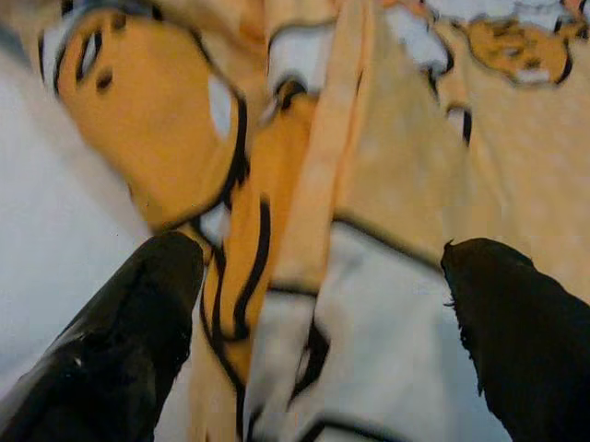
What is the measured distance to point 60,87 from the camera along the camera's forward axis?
0.21 metres

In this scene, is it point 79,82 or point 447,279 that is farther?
point 79,82

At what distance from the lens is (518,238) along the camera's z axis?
0.721 ft

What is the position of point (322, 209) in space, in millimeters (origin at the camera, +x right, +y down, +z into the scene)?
(12, -3, 150)

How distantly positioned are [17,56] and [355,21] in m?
0.24

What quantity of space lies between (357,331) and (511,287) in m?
0.07

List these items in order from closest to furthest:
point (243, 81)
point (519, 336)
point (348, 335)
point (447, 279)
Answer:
1. point (519, 336)
2. point (447, 279)
3. point (348, 335)
4. point (243, 81)

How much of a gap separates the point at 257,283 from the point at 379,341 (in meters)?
0.05

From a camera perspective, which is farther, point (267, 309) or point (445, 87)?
point (445, 87)

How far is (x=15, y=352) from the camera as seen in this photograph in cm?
17.8

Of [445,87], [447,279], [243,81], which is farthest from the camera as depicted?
[445,87]

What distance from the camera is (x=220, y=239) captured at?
0.18 meters

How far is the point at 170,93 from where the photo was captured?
0.662ft

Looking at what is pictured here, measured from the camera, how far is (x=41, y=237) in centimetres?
19.6

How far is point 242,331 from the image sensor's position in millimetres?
155

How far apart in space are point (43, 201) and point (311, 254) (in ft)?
0.52

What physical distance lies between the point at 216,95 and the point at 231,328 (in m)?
0.13

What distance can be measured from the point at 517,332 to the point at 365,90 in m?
0.13

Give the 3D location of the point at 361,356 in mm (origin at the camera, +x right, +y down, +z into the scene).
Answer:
(25, 49, 131)

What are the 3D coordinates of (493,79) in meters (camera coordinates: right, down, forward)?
(0.170, -0.115, 0.313)

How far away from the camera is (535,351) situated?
67mm

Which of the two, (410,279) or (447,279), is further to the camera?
(410,279)

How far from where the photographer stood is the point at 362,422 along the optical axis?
0.13 m
